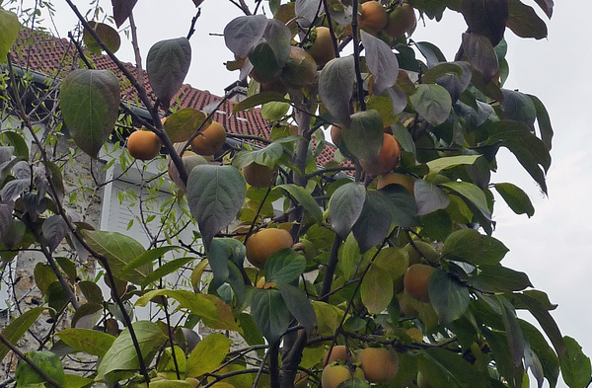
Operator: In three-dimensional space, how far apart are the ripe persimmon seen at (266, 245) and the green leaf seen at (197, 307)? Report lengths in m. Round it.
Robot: Measured point to point, the ripe persimmon seen at (266, 245) and the green leaf seen at (197, 307) are 0.2 m apart.
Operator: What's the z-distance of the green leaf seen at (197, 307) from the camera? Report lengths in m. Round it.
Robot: The green leaf seen at (197, 307) appears at a camera distance of 1.3 m.
